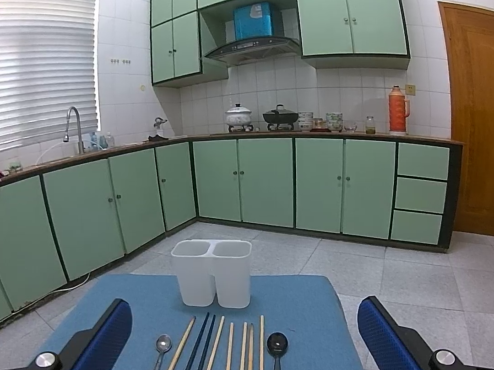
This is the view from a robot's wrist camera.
Q: In terms of distance to the camera, which is greater: the black spoon or the white two-compartment utensil holder near 207,267?
(A) the white two-compartment utensil holder
(B) the black spoon
A: A
Q: Ignore everything else; how wide is the white two-compartment utensil holder near 207,267?
(A) 445 millimetres
(B) 253 millimetres
(C) 144 millimetres
A: C
